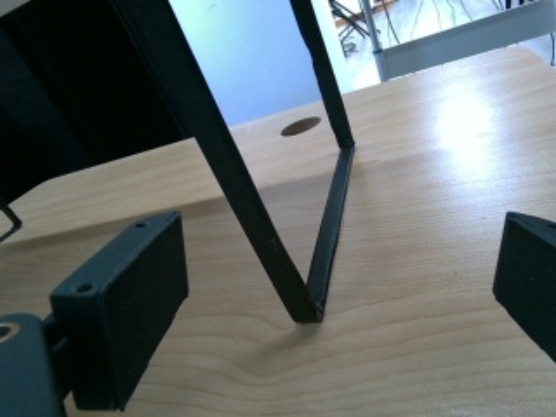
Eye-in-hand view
<question>I'd like the distance from the camera to the surface at <207, 35>.</question>
<answer>From the lens, the surface at <207, 35> is about 174.1 centimetres away.</answer>
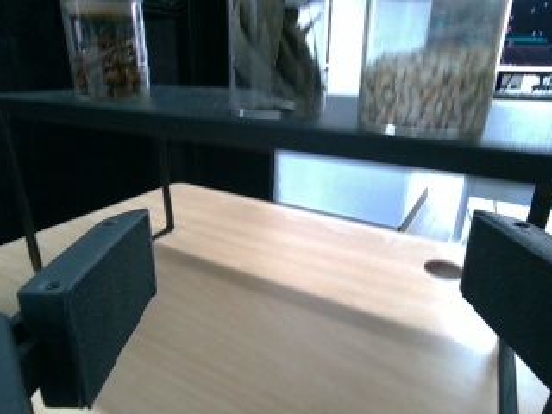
<question>I'd like the distance from the camera to the surface at <295, 194>.</question>
<answer>From the lens, the surface at <295, 194> is about 213.1 centimetres away.</answer>
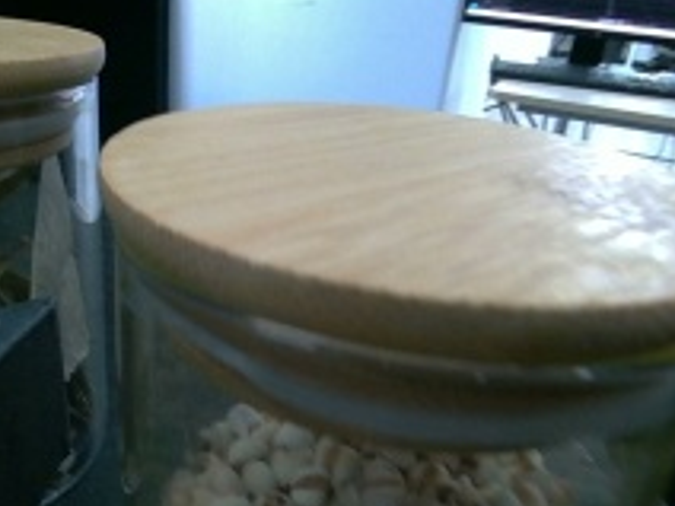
<question>I'd like the distance from the camera to the surface at <380, 77>.</question>
<answer>From the lens, the surface at <380, 77> is about 170.0 centimetres away.</answer>
